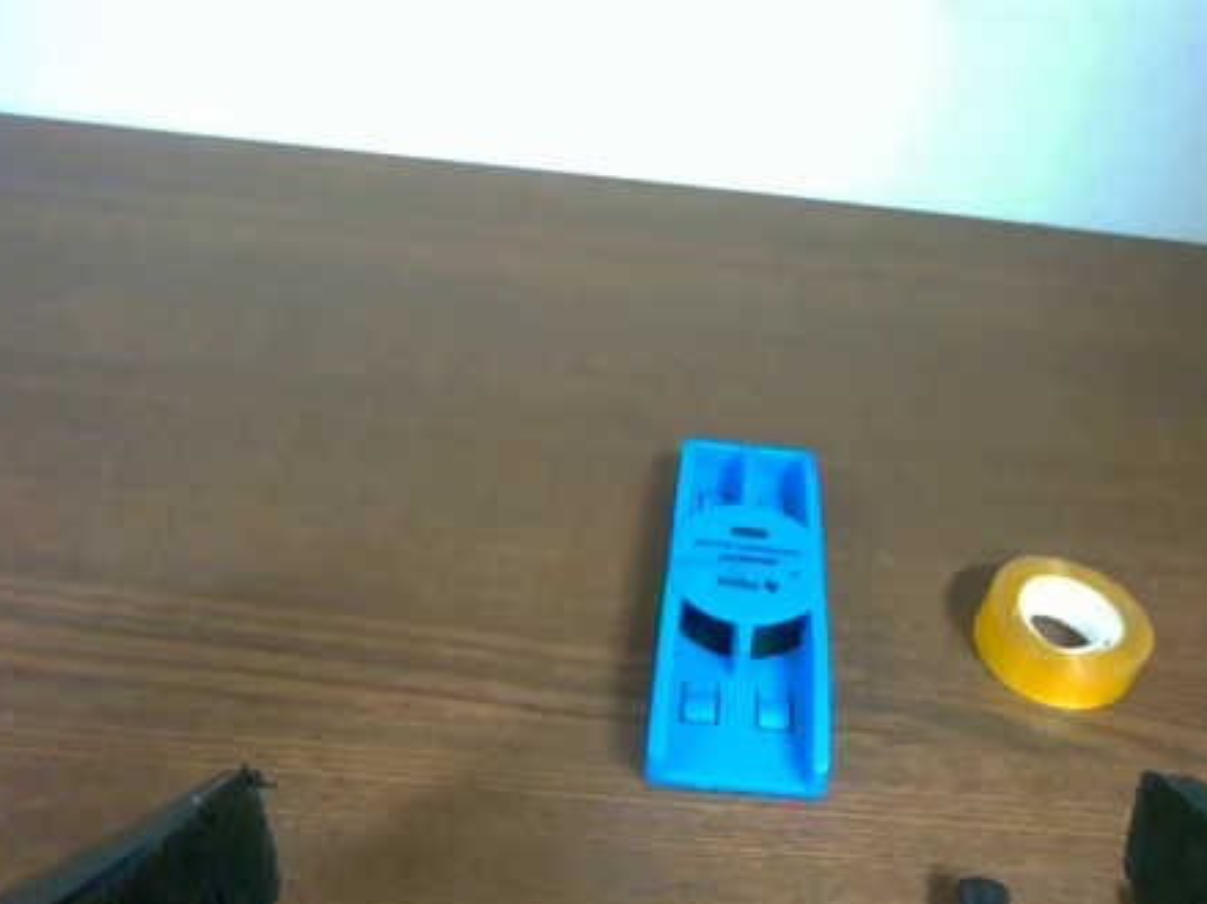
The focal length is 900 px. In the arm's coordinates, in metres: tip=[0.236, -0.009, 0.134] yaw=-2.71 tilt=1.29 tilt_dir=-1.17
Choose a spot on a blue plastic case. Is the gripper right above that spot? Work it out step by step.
Blue plastic case: pixel (746, 688)
Going straight down, the gripper lands: below the picture
Gap right in the picture ≈ 0.025 m
Gap up in the picture ≈ 0.122 m
Picture right, in the arm's axes = (cos(yaw), sin(yaw)) = (cos(-2.71), sin(-2.71)) = (-0.908, -0.418)
Picture up, in the arm's axes = (-sin(yaw), cos(yaw)) = (0.418, -0.908)
Move = gap right × picture right + gap up × picture up = 0.025 × (-0.908, -0.418) + 0.122 × (0.418, -0.908) = (0.028, -0.121) m
Goal = tip + move = (0.236, -0.009) + (0.028, -0.121) = (0.264, -0.130) m
Distance to move = √(0.028² + (-0.121)²) = 0.124 m
Lined up (within 0.02 m)? 0.124 ≥ 0.02, so no
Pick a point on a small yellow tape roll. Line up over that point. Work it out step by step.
Small yellow tape roll: pixel (1081, 674)
Going straight down, the gripper lands: below the picture
Gap right in the picture ≈ 0.135 m
Gap up in the picture ≈ 0.133 m
Picture right, in the arm's axes = (cos(yaw), sin(yaw)) = (cos(-2.71), sin(-2.71)) = (-0.908, -0.418)
Picture up, in the arm's axes = (-sin(yaw), cos(yaw)) = (0.418, -0.908)
Move = gap right × picture right + gap up × picture up = 0.135 × (-0.908, -0.418) + 0.133 × (0.418, -0.908) = (-0.067, -0.177) m
Goal = tip + move = (0.236, -0.009) + (-0.067, -0.177) = (0.169, -0.186) m
Distance to move = √((-0.067)² + (-0.177)²) = 0.189 m
Lined up to begin with (within 0.02 m)? 0.189 ≥ 0.02, so no
